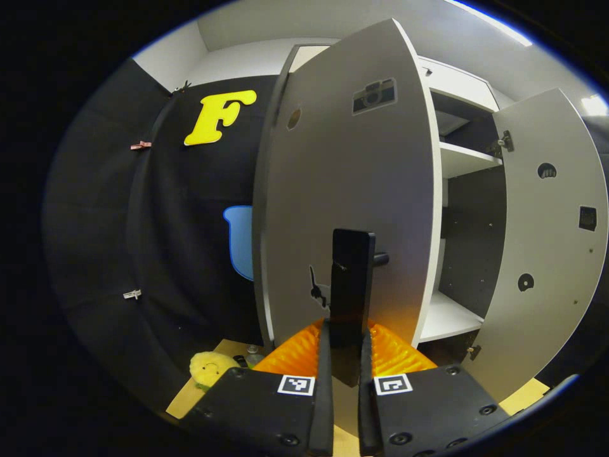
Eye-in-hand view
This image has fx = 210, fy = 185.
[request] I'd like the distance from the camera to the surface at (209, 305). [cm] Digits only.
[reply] 69.8
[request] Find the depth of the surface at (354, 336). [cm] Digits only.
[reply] 10.2
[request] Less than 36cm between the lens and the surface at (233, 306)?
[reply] no
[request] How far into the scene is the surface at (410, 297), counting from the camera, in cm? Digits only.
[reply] 11.0
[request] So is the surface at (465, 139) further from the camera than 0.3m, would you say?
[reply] yes
